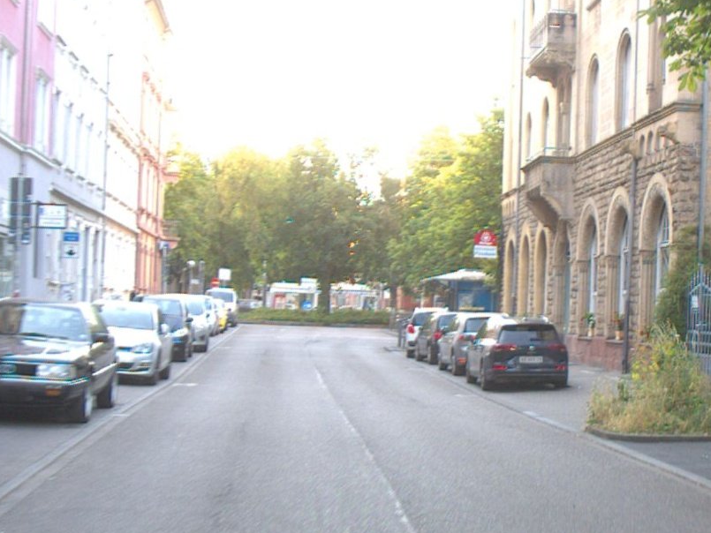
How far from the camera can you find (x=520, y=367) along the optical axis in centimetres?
2812

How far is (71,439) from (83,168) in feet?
118

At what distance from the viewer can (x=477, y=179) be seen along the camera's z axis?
6907cm

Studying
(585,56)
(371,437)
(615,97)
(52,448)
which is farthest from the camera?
(585,56)

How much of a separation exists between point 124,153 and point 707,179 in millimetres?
38287

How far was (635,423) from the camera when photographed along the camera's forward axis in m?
18.2

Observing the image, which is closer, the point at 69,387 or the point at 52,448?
the point at 52,448

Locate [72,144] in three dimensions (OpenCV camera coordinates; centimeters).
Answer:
(-935, -386, 4781)

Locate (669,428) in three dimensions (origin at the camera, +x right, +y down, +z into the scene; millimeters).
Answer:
(4033, 1988, 18139)

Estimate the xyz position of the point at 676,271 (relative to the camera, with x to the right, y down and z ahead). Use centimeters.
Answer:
(641, 10, 2823)

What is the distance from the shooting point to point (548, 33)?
38.9 meters

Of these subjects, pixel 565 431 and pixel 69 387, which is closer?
pixel 69 387

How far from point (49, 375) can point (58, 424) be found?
663 millimetres

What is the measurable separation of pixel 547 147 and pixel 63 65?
15318mm

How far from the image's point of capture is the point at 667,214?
101 ft

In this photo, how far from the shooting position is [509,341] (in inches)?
1119

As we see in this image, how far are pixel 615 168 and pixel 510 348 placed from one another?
792 centimetres

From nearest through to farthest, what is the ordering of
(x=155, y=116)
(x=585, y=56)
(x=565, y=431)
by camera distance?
1. (x=565, y=431)
2. (x=585, y=56)
3. (x=155, y=116)

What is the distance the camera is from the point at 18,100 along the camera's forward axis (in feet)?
124

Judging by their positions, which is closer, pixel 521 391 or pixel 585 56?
pixel 521 391

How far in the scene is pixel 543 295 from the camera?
44.3m

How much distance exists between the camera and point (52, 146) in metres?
42.8

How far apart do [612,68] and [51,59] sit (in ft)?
55.7
